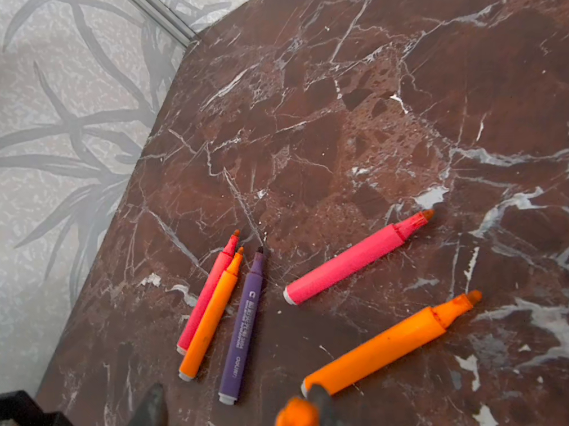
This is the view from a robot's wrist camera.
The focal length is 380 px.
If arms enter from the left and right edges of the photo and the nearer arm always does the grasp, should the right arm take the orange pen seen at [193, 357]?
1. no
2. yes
1.
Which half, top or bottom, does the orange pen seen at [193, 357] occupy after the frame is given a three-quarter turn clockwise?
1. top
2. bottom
2.
